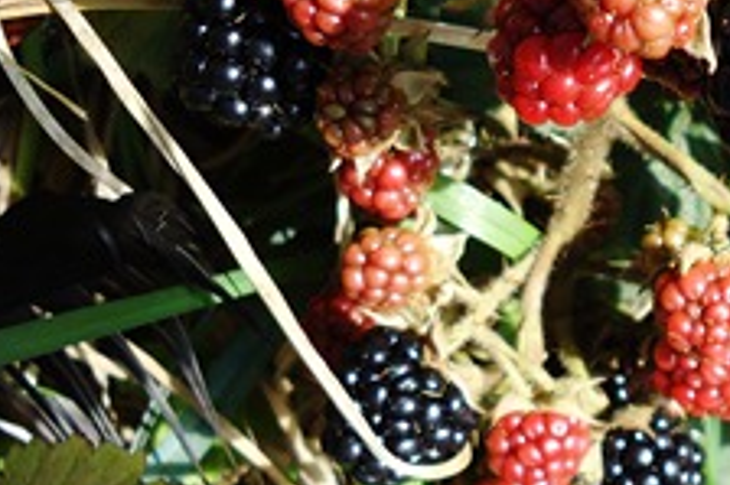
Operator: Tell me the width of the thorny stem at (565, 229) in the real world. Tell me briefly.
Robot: 0.4 centimetres
